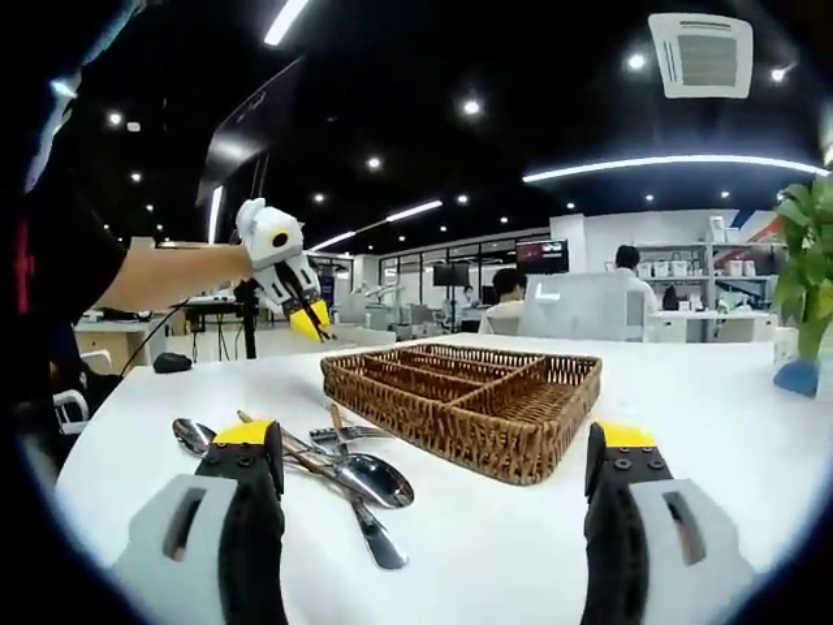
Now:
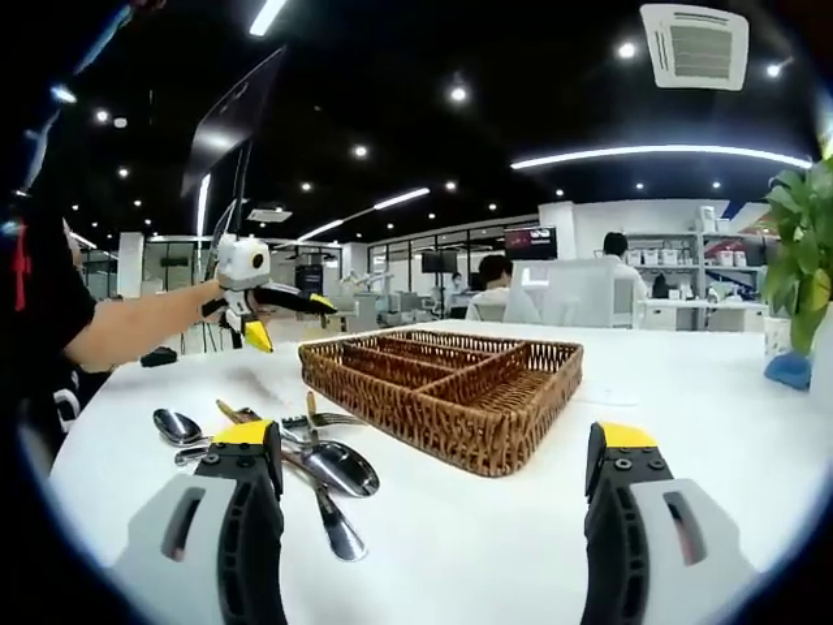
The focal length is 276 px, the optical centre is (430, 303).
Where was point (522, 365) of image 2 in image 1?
[542, 378]
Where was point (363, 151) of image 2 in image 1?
[377, 163]
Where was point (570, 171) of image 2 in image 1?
[581, 183]
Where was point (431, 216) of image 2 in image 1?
[443, 229]
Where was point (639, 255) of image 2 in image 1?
[650, 267]
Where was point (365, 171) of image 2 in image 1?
[378, 182]
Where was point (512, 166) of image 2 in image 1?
[523, 178]
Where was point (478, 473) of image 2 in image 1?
[509, 482]
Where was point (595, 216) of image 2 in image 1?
[606, 229]
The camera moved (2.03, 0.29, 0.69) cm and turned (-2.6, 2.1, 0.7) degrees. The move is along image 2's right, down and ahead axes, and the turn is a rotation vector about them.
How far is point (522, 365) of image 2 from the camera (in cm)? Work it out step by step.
Same point in image 1: (542, 378)
Lens distortion: too large to triangulate
Depth: about 39.6 cm
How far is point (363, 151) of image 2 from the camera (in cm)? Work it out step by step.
Same point in image 1: (377, 163)
Lens distortion: too large to triangulate
Depth: about 339.0 cm
